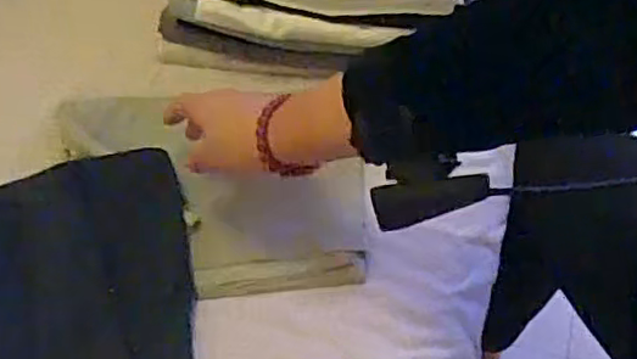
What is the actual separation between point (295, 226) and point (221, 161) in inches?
3.02

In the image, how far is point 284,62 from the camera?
2.208 feet

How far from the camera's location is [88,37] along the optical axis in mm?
1096

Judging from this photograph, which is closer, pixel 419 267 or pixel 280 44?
pixel 419 267

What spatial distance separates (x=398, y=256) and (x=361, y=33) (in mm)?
195

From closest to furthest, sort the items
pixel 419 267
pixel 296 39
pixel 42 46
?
pixel 419 267 → pixel 296 39 → pixel 42 46

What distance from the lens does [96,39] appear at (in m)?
1.105

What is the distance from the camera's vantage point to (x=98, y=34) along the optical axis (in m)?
1.100

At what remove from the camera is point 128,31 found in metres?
1.111

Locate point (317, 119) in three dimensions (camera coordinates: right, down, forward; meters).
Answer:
(0.000, -0.037, 0.467)

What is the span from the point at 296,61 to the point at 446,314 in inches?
10.30

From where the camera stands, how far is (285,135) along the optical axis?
470 millimetres

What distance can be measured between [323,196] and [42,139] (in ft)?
1.723

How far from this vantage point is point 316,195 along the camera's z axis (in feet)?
1.901

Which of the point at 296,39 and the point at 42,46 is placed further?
the point at 42,46

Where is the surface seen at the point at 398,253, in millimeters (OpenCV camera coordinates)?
(63, 57, 569)

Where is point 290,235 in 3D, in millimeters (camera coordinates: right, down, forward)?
(-20, 43, 581)

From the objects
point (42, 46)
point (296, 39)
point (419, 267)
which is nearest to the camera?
point (419, 267)

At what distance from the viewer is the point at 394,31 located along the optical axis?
2.039ft

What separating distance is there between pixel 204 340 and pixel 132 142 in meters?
0.167

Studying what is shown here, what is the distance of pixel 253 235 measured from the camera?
1.919 ft

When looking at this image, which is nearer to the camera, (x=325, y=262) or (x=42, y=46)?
(x=325, y=262)

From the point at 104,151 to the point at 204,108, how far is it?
0.087 meters
